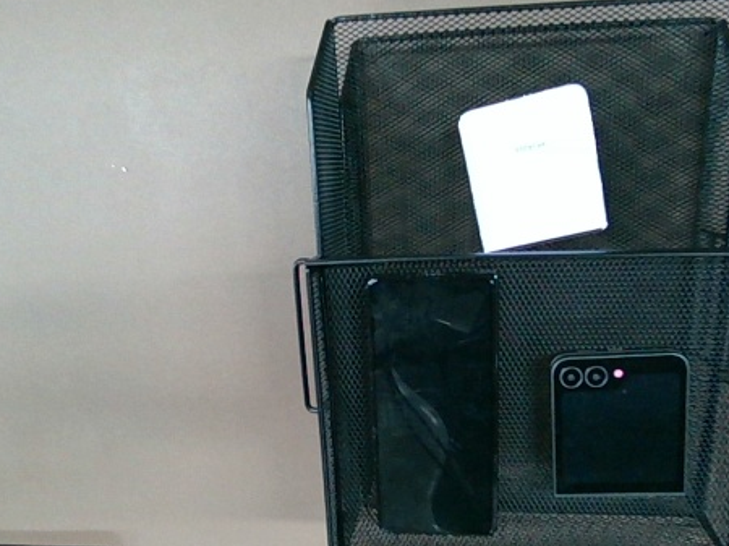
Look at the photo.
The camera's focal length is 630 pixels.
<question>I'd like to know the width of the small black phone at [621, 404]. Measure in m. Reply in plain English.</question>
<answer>To grasp the small black phone at [621, 404], the gripper must open about 0.070 m.</answer>
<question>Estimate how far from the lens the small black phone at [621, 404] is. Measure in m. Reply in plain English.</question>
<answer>The depth of the small black phone at [621, 404] is 0.337 m.</answer>
